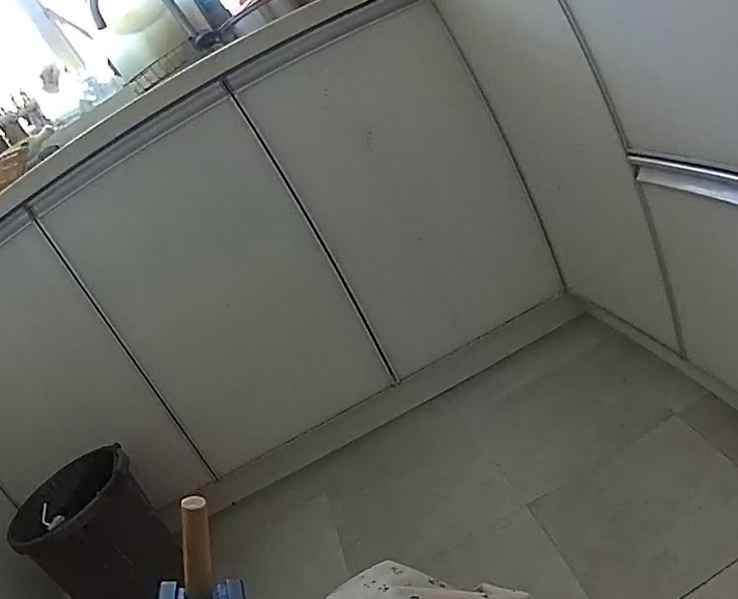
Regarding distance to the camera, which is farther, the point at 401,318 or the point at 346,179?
the point at 401,318

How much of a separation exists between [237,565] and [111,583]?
25.6 cm

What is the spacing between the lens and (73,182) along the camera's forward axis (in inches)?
39.97

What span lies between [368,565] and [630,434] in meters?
0.480

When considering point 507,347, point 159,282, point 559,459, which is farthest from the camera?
point 507,347

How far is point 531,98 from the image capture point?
992mm

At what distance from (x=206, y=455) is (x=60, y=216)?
1.785 feet

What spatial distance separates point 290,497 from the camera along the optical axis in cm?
121.9

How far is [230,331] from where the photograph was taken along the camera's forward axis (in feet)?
3.767

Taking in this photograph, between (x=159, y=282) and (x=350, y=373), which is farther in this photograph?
(x=350, y=373)

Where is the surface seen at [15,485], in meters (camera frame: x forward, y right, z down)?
(1.115, -0.715, 0.364)

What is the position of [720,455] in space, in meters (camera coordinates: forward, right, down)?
(0.831, 0.537, 0.189)

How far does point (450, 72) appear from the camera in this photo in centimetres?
112.3

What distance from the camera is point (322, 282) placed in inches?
46.02

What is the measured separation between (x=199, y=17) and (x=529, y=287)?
0.961 m

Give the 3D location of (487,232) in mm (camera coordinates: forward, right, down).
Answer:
(1219, 230, -133)

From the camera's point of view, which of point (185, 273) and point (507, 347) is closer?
point (185, 273)

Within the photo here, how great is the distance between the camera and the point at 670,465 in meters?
0.867

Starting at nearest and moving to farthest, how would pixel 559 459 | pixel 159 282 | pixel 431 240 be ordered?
pixel 559 459, pixel 159 282, pixel 431 240

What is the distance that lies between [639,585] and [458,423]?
54.3 centimetres

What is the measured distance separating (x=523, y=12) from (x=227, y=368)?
80.9 cm

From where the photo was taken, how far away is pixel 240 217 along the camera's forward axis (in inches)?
43.41

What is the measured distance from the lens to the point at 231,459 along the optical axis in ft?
4.003
